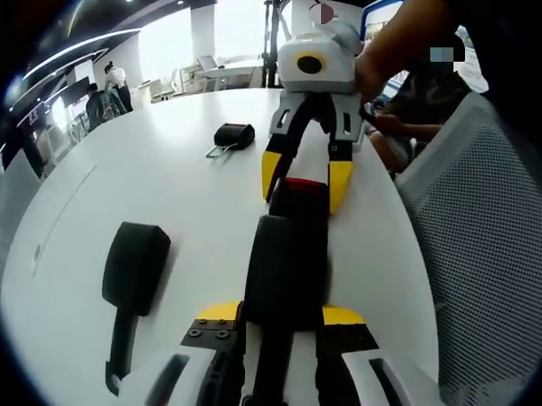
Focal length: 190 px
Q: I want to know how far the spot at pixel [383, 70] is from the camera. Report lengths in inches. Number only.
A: 6.5
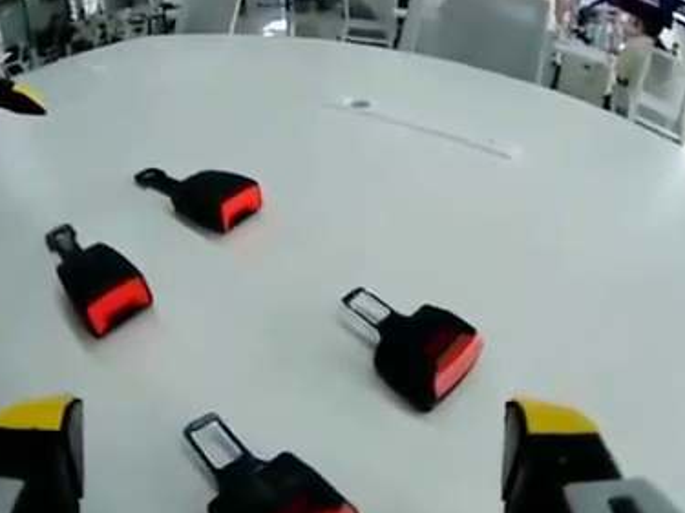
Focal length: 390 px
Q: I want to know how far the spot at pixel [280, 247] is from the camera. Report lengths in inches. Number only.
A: 11.4
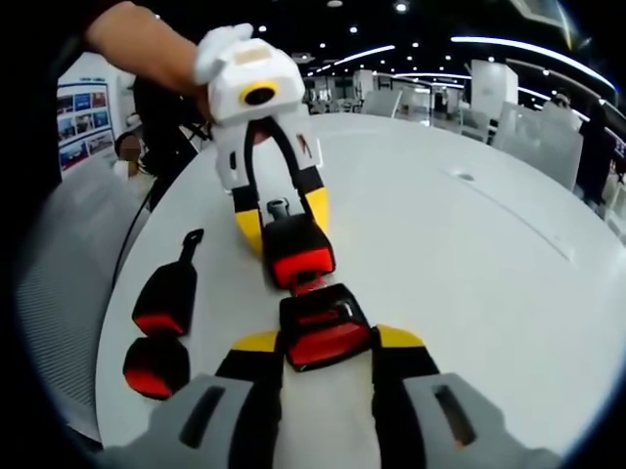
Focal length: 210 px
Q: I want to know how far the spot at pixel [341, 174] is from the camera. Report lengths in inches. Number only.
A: 13.6
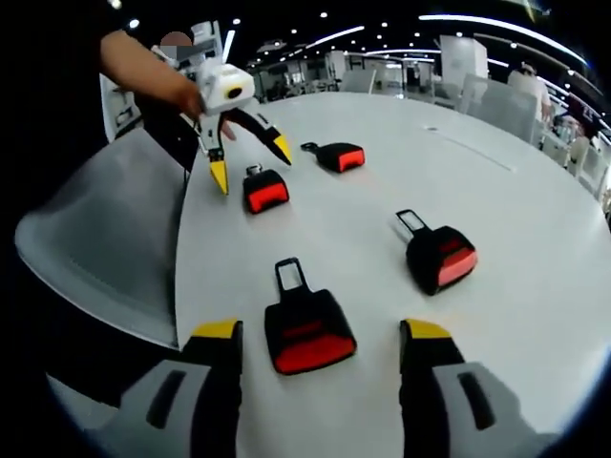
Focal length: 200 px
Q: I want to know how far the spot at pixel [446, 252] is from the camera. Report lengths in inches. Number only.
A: 4.7
